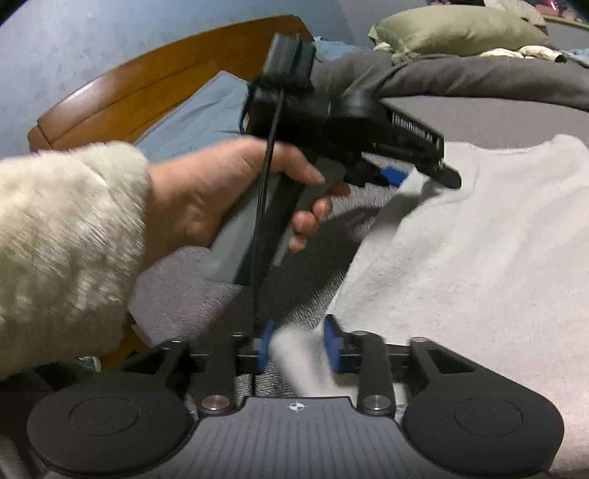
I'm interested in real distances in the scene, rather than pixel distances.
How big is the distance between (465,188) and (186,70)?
4.578ft

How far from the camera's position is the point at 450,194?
236mm

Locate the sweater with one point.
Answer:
(478,257)

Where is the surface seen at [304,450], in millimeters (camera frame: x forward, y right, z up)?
(43, 2, -37)

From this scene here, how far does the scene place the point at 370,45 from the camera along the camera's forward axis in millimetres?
1898

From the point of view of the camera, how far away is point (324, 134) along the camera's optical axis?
0.18m

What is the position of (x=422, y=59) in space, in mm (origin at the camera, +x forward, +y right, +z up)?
(607, 389, 597)

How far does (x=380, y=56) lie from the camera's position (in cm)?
70.1

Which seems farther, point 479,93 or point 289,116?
point 479,93

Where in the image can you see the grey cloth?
[298, 357]

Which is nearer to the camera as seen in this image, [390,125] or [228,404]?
[228,404]

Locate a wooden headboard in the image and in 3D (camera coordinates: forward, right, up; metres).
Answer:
(147, 91), at (0.975, -0.693, 0.768)

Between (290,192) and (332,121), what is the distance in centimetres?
5.9

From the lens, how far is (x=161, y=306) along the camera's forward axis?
0.34 metres

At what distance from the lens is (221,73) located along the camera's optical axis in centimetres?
113.4

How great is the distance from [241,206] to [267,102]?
0.07m

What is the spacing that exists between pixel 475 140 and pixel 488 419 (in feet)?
1.60

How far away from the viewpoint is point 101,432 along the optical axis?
0.120ft

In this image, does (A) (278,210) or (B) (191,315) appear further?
(B) (191,315)

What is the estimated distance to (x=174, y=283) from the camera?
1.214 ft
